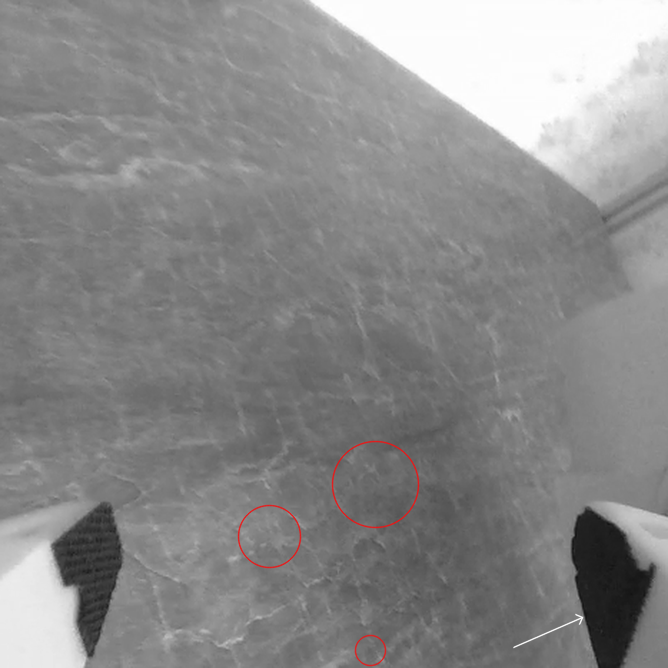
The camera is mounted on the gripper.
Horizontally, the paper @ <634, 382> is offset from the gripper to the right.
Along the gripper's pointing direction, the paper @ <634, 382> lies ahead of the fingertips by 20 cm.
